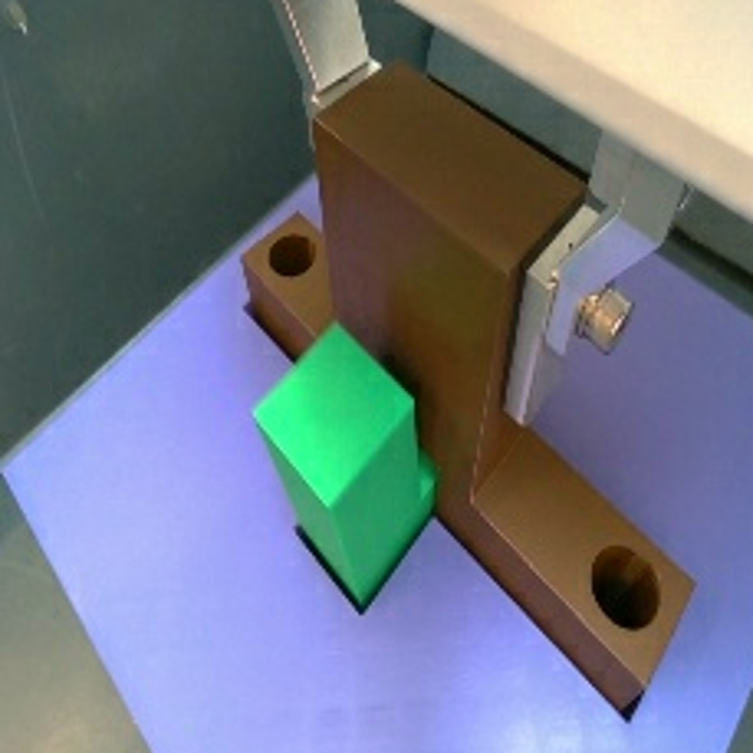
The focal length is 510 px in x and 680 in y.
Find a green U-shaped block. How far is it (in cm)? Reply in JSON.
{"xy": [340, 435], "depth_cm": 12.8}
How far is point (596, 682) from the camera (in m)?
0.153
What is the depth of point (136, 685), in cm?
15.7
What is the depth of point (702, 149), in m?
0.064
